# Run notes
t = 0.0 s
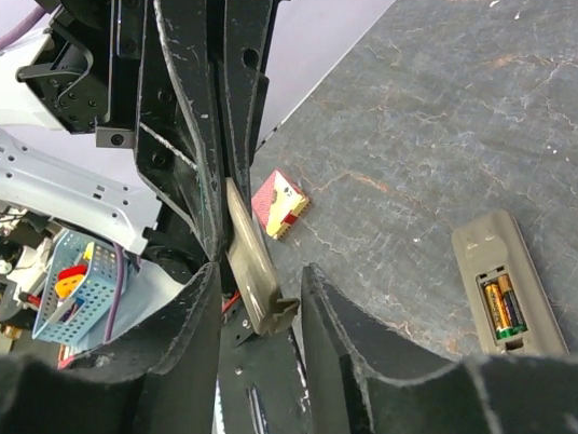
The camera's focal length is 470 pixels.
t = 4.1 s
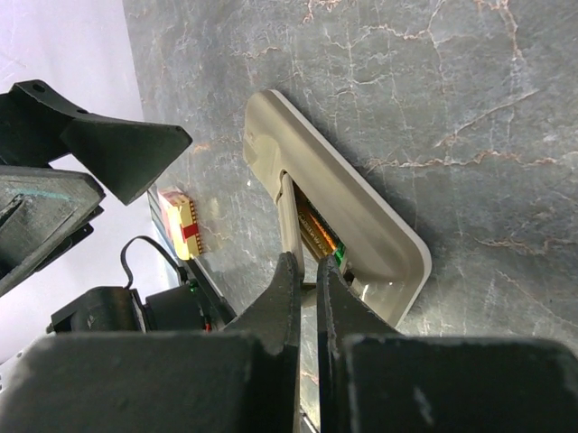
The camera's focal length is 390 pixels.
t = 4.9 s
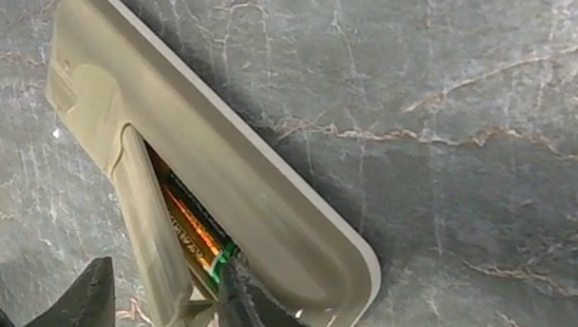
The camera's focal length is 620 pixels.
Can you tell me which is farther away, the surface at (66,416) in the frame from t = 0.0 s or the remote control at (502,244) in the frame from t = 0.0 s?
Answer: The remote control at (502,244) in the frame from t = 0.0 s
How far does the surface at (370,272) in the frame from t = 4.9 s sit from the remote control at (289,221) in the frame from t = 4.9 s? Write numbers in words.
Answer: Two centimetres
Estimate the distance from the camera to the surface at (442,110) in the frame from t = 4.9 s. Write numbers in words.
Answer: Thirteen centimetres
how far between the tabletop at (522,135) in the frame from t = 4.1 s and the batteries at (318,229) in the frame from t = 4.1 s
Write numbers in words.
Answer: Nine centimetres
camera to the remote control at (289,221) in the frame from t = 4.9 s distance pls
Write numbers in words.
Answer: Fourteen centimetres
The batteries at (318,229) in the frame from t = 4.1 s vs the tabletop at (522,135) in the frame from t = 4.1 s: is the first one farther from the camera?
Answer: Yes
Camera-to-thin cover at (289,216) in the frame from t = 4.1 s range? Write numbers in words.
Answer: Seventeen centimetres
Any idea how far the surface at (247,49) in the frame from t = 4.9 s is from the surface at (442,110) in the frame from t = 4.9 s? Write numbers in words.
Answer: Six centimetres
